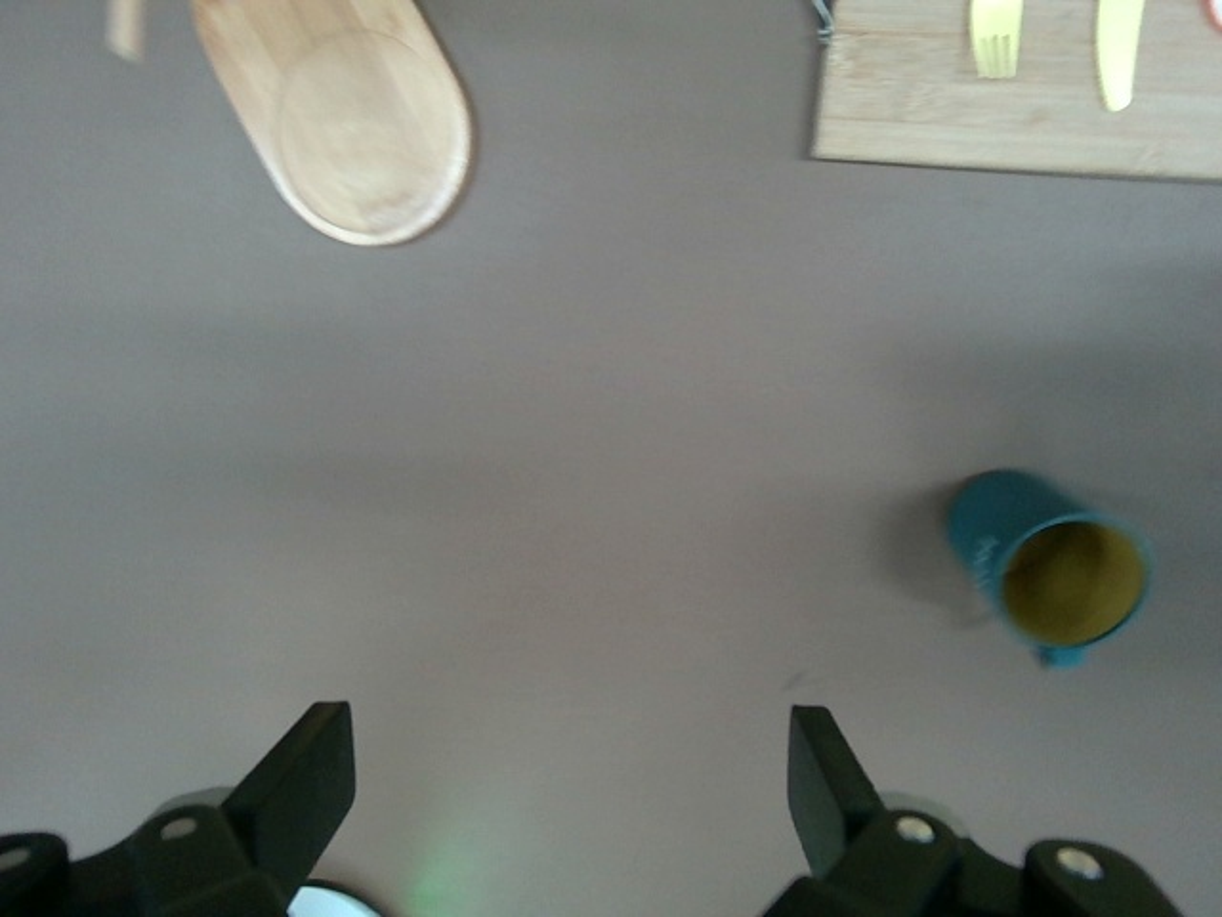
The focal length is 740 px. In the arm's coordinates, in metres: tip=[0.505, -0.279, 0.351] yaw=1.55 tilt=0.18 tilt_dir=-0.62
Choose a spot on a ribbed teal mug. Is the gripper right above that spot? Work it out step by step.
Ribbed teal mug: pixel (1045, 558)
Where the gripper would land: (656, 433)
Gap right in the picture: about 0.253 m
Gap up in the picture: about -0.078 m
Picture right, in the arm's axes = (cos(yaw), sin(yaw)) = (cos(1.55), sin(1.55)) = (0.021, 1.000)
Picture up, in the arm's axes = (-sin(yaw), cos(yaw)) = (-1.000, 0.021)
Move = gap right * picture right + gap up * picture up = 0.253 * (0.021, 1.000) + (-0.078) * (-1.000, 0.021) = (0.083, 0.251) m
New position = tip + move = (0.505, -0.279) + (0.083, 0.251) = (0.588, -0.028) m
Distance to move = sqrt(0.083^2 + 0.251^2) = 0.264 m
Lined up (within 0.02 m)? 0.264 >= 0.02, so no
